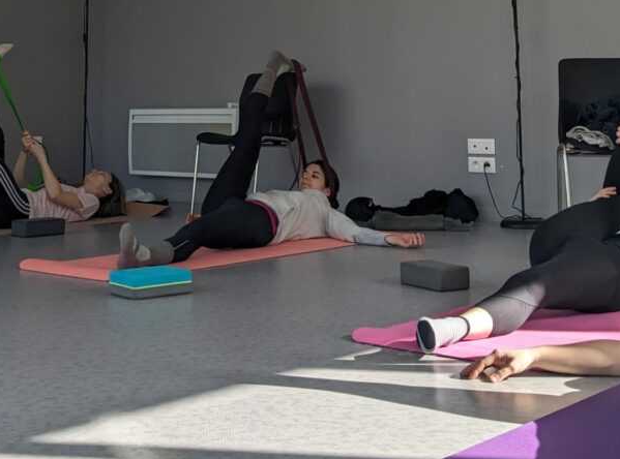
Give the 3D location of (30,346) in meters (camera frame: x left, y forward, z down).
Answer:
(0.83, 3.24, 0.35)

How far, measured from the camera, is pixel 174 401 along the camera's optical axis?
2623 millimetres

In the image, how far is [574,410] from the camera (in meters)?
2.45

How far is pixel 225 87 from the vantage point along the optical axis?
8.02 m

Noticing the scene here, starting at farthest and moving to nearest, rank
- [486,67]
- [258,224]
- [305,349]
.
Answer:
1. [486,67]
2. [258,224]
3. [305,349]

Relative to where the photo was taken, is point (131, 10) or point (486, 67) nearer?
point (486, 67)

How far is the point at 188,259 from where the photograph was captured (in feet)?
16.2

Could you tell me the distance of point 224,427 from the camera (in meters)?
2.40

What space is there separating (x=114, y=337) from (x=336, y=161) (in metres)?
4.34

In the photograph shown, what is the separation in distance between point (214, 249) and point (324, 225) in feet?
2.07

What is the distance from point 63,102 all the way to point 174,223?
2.29 m

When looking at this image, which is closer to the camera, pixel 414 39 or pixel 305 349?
pixel 305 349

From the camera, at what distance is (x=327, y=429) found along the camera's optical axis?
2404mm

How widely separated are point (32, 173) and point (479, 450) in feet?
22.9

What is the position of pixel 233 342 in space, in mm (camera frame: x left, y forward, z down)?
(231, 3321, 341)

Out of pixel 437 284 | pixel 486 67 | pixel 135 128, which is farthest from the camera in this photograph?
pixel 135 128

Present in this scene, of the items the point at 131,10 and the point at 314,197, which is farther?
the point at 131,10

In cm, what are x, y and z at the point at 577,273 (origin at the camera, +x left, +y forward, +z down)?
(-77, 325, 13)

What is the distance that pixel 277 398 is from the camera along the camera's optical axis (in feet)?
8.74

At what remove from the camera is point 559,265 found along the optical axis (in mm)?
3245

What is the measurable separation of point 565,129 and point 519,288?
3051 mm

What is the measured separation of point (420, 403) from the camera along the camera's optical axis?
2616 millimetres

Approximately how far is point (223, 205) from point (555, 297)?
218 cm
